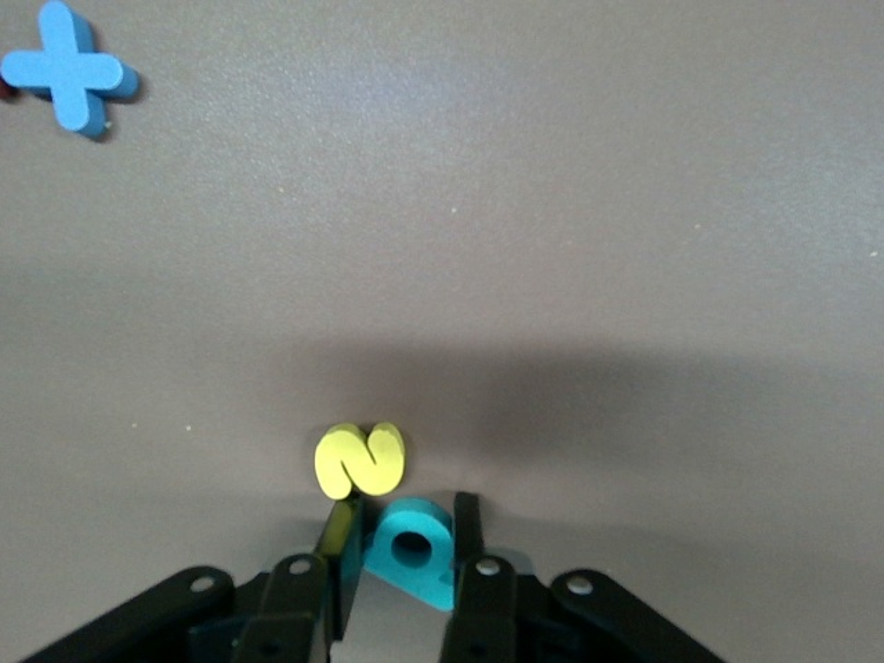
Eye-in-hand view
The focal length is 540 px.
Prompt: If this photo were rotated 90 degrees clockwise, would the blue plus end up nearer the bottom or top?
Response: top

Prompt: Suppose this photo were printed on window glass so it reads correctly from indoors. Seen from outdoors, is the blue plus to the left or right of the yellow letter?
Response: right

